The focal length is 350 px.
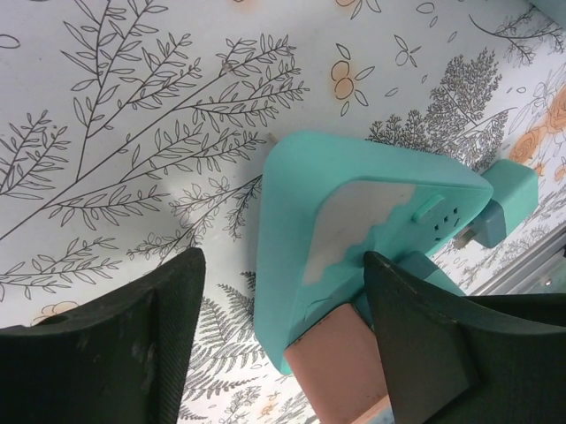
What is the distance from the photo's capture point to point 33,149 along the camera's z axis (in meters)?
0.11

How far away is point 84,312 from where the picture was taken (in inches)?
3.16

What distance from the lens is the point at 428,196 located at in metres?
0.15

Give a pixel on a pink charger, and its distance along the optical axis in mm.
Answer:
(340, 362), 150 mm

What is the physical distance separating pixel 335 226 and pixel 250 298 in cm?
9.0

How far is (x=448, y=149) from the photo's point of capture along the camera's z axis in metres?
0.20

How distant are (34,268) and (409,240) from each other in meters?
0.16

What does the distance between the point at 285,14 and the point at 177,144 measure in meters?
0.06

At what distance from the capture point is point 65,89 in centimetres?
10.6

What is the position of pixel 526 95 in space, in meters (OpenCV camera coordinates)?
(0.149, -0.071, 0.207)

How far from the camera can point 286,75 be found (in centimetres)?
13.5

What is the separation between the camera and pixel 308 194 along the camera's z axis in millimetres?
112

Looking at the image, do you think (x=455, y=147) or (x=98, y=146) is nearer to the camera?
(x=98, y=146)

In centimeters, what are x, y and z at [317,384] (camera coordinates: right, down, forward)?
(1.6, 7.5, 15.0)

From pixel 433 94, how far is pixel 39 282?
19.7cm

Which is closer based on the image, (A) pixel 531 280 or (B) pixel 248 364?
(B) pixel 248 364

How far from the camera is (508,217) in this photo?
0.22m

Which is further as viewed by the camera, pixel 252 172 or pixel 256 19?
pixel 252 172
